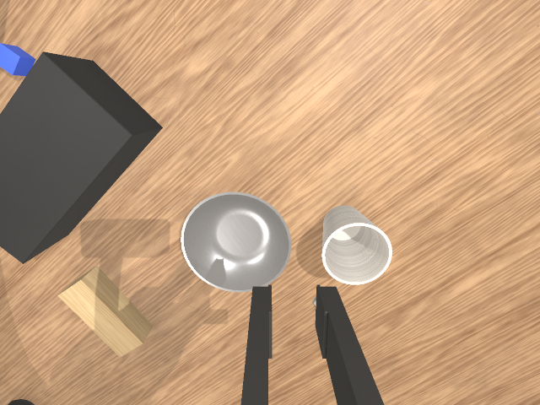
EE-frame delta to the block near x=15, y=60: Left 27.6 centimetres, up 13.7 centimetres, forward 24.2 centimetres.
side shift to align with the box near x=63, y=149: Left 20.7 centimetres.
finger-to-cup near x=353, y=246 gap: 26.7 centimetres.
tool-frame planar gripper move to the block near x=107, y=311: Left 22.2 centimetres, down 16.6 centimetres.
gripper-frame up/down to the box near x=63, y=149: Up 4.8 centimetres.
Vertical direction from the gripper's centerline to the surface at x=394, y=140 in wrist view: Up.
